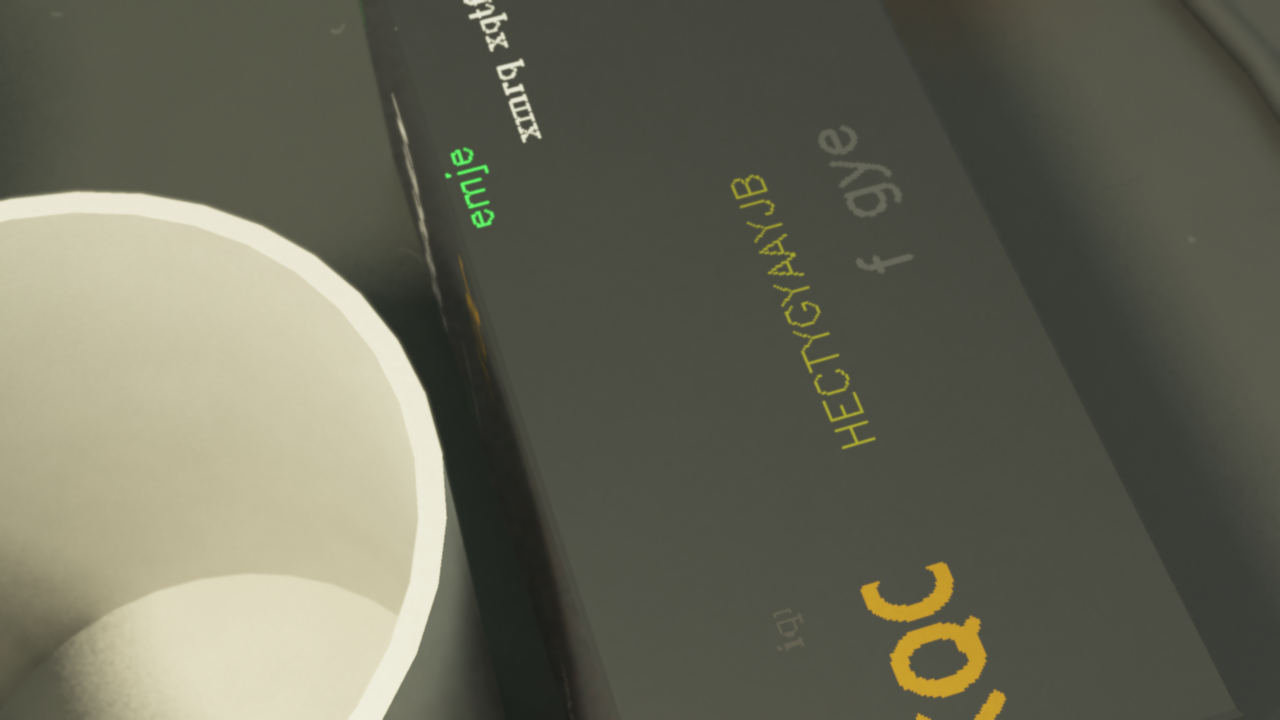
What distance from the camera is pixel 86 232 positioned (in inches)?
9.10

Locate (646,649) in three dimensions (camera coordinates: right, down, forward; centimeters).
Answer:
(0.1, 3.2, 20.8)

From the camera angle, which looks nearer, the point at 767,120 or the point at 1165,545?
the point at 767,120

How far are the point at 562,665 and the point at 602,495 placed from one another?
6.2cm

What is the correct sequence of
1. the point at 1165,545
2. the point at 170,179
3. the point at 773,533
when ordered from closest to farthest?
the point at 773,533, the point at 1165,545, the point at 170,179

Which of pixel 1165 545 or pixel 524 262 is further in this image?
pixel 1165 545

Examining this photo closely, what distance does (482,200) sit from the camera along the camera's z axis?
0.240 metres

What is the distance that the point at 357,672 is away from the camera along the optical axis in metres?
0.305

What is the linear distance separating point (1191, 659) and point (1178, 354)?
0.459 feet

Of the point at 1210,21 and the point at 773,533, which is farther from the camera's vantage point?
the point at 1210,21

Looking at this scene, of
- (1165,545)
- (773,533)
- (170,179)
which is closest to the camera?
(773,533)

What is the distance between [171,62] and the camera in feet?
1.240

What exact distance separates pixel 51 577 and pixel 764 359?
0.425 ft

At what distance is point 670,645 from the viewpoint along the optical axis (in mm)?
208

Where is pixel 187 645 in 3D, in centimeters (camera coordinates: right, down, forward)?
(-7.3, 4.6, 30.8)

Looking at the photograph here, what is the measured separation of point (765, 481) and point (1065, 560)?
35mm

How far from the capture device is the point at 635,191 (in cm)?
24.0

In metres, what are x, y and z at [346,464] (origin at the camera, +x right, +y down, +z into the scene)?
(-0.041, 0.015, 0.266)

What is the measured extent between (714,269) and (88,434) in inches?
3.82

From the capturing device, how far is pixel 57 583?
0.971 ft

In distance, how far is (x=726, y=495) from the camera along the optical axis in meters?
0.218

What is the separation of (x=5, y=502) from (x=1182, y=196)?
0.215m

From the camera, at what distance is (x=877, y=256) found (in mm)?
234
